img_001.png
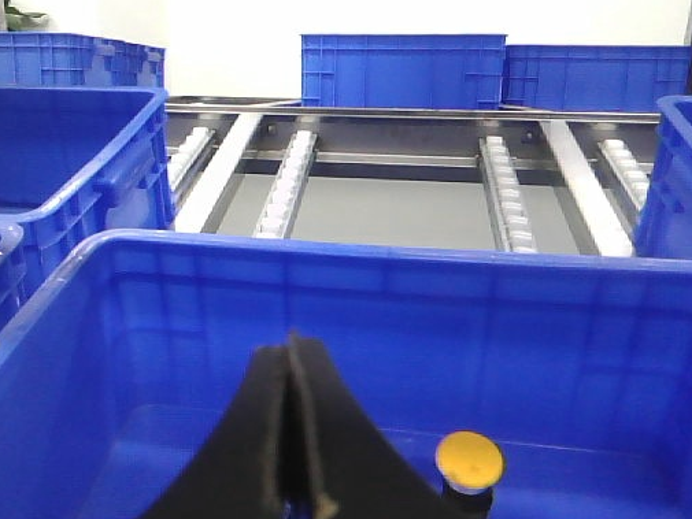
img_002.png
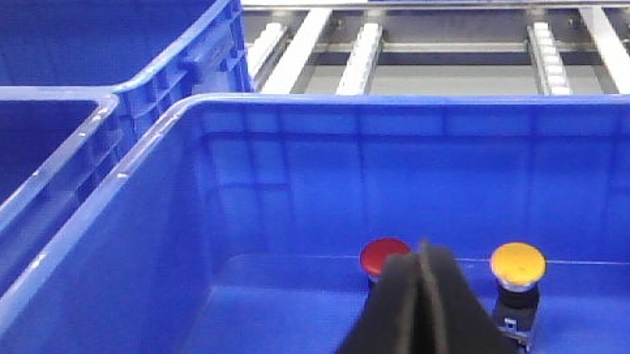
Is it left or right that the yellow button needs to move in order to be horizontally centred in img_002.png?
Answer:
left
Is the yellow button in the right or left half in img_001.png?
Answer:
right
